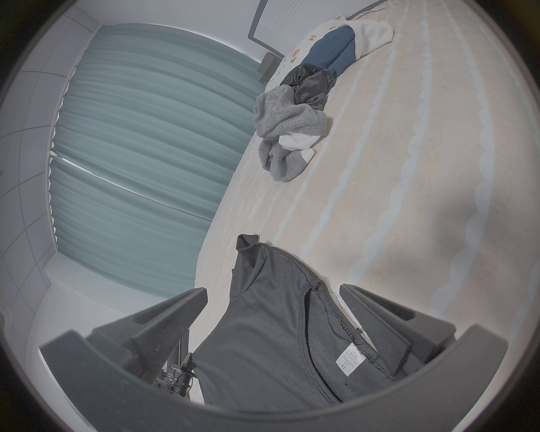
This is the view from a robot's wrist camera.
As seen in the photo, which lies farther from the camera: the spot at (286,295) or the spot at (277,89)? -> spot at (277,89)
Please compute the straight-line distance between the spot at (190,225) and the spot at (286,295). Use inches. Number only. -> 63.1
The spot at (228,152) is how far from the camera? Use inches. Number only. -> 52.2
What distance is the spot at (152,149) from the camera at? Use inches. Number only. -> 42.3
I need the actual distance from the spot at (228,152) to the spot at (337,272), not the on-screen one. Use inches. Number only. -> 57.0
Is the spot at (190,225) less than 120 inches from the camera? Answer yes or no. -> yes
